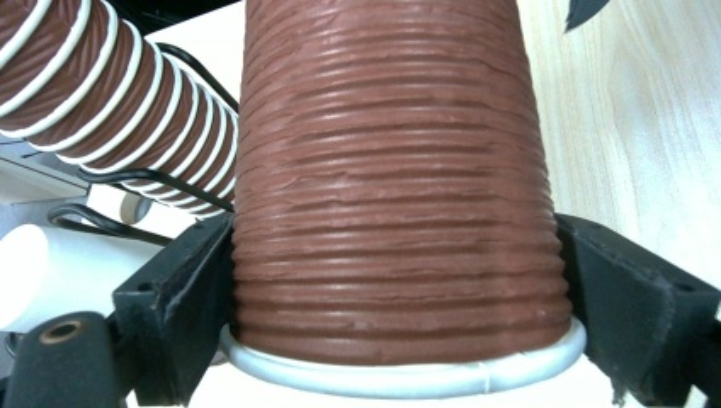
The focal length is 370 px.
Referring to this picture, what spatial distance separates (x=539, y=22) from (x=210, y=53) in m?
0.35

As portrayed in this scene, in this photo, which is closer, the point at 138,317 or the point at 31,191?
the point at 138,317

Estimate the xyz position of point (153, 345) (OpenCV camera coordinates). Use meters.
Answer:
(-0.035, 0.024, 0.061)

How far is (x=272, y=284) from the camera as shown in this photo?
0.07 m

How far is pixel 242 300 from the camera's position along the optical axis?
7.3 cm

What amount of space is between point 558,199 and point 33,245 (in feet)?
1.00

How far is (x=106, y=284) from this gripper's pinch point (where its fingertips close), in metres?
0.18

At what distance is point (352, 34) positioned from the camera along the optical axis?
64 mm

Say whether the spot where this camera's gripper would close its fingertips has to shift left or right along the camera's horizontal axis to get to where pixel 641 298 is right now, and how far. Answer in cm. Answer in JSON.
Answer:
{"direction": "right", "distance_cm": 3.6}

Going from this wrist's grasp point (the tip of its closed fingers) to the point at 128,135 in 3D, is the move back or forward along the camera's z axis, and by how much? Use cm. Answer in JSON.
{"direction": "forward", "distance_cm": 8.8}

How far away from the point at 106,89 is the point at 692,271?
1.076 feet

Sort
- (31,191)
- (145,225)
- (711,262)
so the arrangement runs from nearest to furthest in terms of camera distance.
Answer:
(711,262), (145,225), (31,191)

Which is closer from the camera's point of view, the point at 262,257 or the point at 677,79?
the point at 262,257

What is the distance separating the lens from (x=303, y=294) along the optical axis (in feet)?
0.20

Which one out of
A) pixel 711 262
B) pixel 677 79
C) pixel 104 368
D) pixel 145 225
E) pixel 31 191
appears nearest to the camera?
pixel 104 368

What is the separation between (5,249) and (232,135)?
139mm

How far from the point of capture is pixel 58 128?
18.4cm

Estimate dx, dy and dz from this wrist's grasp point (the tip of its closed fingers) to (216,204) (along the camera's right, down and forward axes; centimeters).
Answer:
(-11.3, -0.7, 15.2)

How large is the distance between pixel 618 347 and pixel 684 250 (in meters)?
0.20

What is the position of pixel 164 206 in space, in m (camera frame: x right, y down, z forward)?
(-0.201, 0.002, 0.377)

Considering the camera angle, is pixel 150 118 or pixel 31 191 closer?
pixel 150 118

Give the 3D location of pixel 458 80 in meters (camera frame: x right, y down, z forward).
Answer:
(0.017, -0.021, 0.063)

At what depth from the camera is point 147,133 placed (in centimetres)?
20.9

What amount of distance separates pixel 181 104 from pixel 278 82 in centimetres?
18.2

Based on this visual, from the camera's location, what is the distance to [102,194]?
42.2 cm

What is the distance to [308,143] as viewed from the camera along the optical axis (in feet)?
0.21

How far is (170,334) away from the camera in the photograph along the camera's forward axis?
6.2cm
